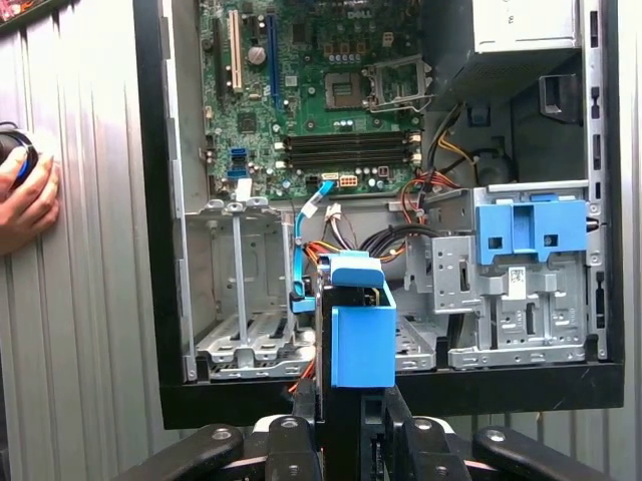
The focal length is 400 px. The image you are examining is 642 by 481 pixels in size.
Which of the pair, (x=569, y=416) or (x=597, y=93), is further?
(x=569, y=416)

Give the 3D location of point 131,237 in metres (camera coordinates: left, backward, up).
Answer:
(0.228, -0.475, 0.010)

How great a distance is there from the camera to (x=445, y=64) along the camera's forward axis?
14.83 inches

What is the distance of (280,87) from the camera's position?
1.462ft

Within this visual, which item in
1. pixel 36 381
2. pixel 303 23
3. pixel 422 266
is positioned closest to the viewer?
pixel 422 266

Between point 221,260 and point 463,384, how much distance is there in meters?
0.296

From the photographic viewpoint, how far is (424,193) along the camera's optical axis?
433 millimetres

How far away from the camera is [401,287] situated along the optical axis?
0.468 m

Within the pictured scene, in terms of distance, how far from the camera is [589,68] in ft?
0.971

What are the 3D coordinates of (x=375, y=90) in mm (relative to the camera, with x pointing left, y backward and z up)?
(-61, -441, 173)

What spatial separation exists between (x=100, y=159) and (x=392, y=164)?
0.345 m

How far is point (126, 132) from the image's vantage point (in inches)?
18.49

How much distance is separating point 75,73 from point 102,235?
19.7 centimetres

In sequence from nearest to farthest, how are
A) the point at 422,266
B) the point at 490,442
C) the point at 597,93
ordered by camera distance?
1. the point at 490,442
2. the point at 597,93
3. the point at 422,266

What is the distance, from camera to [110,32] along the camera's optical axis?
0.467 meters

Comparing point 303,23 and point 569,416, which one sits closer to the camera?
point 303,23

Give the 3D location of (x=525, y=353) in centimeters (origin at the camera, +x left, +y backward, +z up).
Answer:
(-15.8, -30.5, -8.3)

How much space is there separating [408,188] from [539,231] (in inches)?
6.53

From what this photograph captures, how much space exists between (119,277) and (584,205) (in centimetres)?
48.3

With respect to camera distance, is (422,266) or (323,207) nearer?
(422,266)

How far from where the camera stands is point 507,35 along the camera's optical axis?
0.304 m

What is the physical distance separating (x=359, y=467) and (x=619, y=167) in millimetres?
299

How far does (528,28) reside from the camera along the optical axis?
30.4cm
